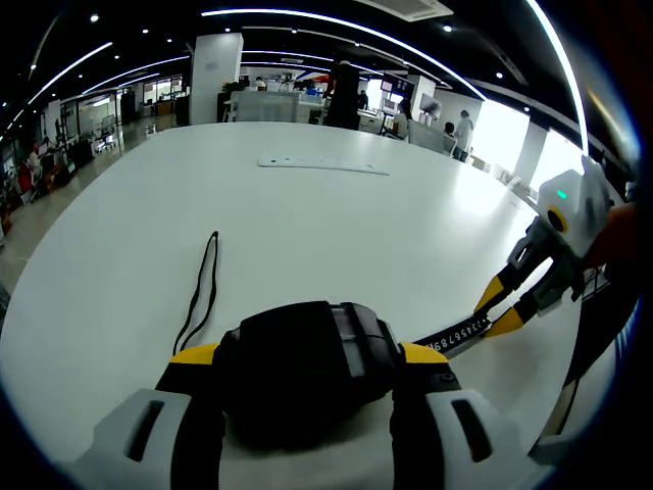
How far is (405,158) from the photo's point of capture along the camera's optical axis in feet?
2.181

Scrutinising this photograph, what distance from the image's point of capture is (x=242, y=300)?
0.165 metres

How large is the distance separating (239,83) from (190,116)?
217.9 centimetres

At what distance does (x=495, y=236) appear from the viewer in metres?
0.362

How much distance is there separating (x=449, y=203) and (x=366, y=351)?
48.1cm

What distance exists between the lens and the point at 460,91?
3806mm

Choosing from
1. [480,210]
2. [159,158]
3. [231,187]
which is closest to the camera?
[231,187]

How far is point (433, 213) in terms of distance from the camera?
0.356m

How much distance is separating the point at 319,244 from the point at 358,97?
115.58 inches

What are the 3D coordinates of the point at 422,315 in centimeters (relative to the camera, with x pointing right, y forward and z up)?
(10.0, 18.1, -6.3)

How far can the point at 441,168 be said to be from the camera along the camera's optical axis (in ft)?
2.342

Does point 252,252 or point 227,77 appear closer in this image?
point 252,252

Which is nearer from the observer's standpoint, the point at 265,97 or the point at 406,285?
the point at 406,285

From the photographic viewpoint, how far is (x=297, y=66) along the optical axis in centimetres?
470.3

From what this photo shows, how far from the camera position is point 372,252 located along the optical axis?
239 mm

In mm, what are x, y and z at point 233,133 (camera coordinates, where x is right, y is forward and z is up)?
(-281, 598, 385)

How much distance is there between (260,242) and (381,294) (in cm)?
13.3
